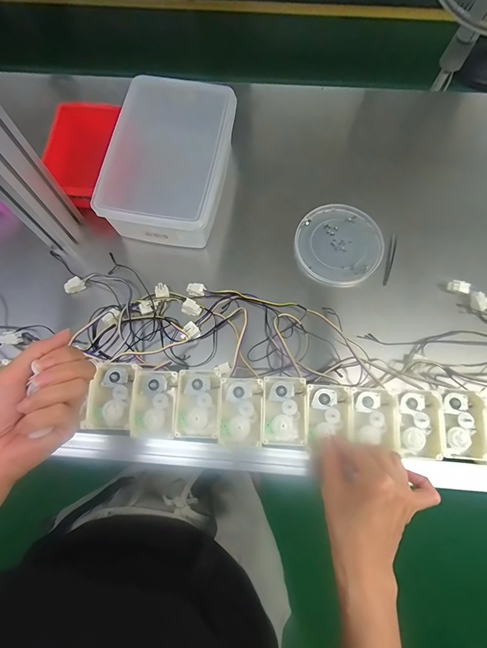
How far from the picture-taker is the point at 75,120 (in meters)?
0.65

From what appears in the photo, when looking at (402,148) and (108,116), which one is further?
(402,148)

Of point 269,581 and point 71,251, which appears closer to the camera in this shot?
point 269,581

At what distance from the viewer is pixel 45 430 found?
248 millimetres

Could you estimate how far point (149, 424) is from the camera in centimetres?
38.5

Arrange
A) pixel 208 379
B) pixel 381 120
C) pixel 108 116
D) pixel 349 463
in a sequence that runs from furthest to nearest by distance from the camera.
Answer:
pixel 381 120 > pixel 108 116 > pixel 208 379 > pixel 349 463

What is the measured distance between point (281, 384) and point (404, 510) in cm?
17.1

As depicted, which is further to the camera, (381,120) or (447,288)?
(381,120)

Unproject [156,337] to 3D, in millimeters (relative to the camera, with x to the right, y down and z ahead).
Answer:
(-153, 24, 583)

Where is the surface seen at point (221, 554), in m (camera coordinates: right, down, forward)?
(-0.023, 0.243, 0.346)

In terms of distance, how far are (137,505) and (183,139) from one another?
0.62 m

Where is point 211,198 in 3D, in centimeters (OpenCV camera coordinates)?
(-5.2, -20.4, 54.6)

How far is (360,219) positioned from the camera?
0.65 metres

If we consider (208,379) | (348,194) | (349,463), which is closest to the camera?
(349,463)

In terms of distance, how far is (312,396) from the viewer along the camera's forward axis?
39.9 centimetres

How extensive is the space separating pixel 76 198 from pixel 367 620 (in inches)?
28.03

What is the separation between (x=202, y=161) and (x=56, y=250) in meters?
0.33

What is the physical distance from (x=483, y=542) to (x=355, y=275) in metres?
0.51

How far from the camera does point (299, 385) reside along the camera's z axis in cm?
40.8

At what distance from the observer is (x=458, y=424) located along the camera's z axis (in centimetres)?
40.0

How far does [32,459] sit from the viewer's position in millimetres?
244

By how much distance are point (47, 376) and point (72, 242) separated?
454 mm

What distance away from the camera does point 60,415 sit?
0.25 meters
